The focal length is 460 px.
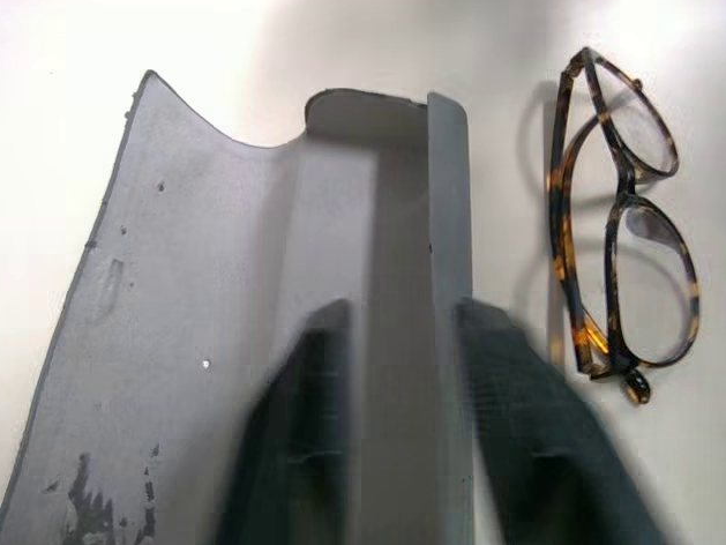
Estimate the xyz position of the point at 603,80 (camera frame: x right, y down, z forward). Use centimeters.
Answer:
(10.6, -8.5, 19.9)

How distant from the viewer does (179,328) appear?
0.131 meters

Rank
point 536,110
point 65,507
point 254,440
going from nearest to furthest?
1. point 254,440
2. point 65,507
3. point 536,110

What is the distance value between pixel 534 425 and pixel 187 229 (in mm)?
120

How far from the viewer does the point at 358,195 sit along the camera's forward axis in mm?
149

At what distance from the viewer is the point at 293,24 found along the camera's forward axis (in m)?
0.220

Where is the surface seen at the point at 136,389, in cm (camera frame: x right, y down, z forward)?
(-6.0, 3.1, 12.0)

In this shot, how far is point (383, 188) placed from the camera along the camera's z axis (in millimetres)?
150

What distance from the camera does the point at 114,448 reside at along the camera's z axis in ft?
0.369

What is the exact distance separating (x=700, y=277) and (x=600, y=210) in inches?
1.66

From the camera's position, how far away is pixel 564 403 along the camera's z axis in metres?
0.067

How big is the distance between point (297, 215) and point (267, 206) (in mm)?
11

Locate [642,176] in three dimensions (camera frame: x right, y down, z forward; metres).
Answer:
(0.110, -0.038, 0.178)

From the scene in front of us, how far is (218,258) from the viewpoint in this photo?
0.143 m

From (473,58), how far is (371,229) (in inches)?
4.54

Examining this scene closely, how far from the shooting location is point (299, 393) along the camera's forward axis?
7.1 cm

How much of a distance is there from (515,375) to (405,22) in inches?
7.87

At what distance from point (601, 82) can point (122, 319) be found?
0.211 m

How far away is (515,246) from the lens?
0.172m

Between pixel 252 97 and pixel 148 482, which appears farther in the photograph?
pixel 252 97

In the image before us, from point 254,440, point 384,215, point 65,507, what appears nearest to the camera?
point 254,440

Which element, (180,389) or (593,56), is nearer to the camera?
(180,389)

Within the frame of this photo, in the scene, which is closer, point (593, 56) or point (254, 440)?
point (254, 440)
